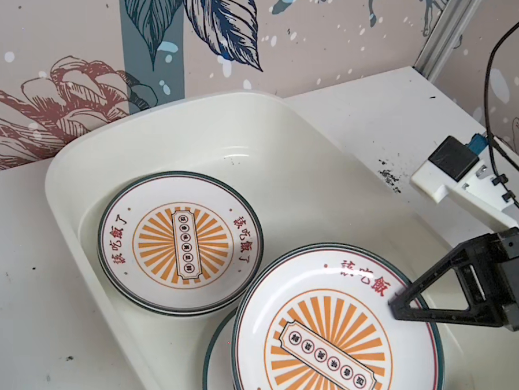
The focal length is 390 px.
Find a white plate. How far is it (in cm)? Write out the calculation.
Pixel: (179, 231)
Edges: (98, 243), (262, 243)
Size in the image = 262 - 98 = 164 px
True size: about 17.8 cm
Distance = focal length * true size / size in the image = 390 * 17.8 / 164 = 42.3 cm
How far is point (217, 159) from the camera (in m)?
0.539
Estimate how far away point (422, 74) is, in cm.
83.8
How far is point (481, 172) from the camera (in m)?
0.321
